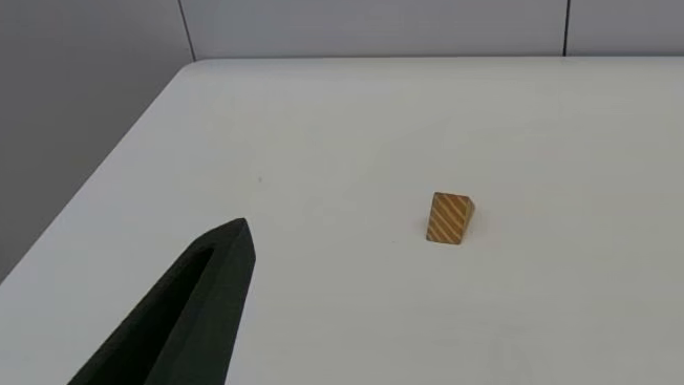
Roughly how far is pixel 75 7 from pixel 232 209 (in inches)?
14.69

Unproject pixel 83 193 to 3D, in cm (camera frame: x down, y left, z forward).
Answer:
(0.3, 19.4, 56.7)

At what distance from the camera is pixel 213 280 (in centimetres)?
10.2

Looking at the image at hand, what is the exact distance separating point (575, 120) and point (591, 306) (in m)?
0.245

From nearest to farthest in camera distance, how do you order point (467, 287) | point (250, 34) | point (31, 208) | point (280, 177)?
1. point (467, 287)
2. point (280, 177)
3. point (250, 34)
4. point (31, 208)

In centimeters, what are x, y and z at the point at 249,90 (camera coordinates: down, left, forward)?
(-9.7, 8.6, 70.3)

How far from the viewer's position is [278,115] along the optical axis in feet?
2.126

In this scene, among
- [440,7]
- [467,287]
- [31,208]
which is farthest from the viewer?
[31,208]

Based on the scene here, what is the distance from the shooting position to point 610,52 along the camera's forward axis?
703 millimetres

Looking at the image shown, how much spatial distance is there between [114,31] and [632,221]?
57.8cm

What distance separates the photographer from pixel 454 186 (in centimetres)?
51.8

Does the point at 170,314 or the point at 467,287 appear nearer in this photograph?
the point at 170,314

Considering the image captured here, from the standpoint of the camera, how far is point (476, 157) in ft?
1.808

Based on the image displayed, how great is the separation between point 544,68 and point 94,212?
438 millimetres

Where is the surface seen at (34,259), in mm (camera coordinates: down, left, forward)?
(48, 205, 500)

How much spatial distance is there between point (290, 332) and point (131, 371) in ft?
1.060

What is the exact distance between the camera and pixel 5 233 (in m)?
0.975

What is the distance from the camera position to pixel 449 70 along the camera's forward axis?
0.702 m

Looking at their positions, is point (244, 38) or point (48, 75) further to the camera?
point (48, 75)

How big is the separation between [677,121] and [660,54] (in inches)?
6.12

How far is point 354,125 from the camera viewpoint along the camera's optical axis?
2.029 ft

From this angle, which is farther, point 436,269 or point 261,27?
point 261,27

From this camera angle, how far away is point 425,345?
0.382m
